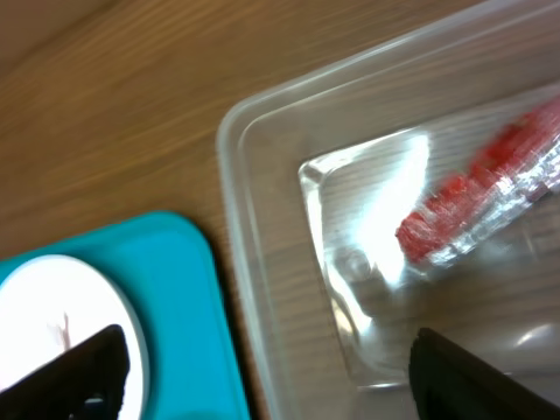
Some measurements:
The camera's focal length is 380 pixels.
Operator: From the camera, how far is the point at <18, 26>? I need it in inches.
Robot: Maybe 13.4 inches.
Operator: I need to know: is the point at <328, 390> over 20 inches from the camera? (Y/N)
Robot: N
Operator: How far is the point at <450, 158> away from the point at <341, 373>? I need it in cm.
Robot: It comes to 15.7 centimetres.
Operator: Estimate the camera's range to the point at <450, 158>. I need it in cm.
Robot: 24.0 centimetres or so.
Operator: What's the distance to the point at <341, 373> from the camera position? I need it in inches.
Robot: The depth is 10.0 inches.
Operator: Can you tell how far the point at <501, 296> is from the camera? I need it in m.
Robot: Somewhere near 0.226 metres.
